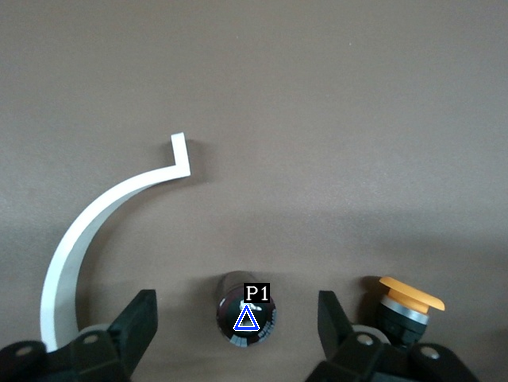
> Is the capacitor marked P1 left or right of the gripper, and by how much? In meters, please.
right by 0.006 m
